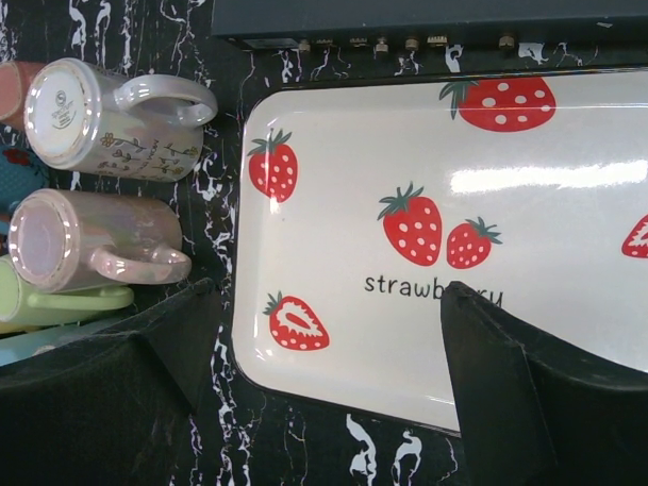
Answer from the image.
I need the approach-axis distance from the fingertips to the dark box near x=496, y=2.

Still 22.2 cm.

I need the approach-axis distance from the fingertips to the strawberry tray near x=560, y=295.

Still 9.0 cm.

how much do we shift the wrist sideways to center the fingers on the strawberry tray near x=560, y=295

Maybe 15.4 cm to the right.

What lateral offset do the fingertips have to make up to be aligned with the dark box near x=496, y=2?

10.4 cm to the right to line up with the dark box near x=496, y=2.

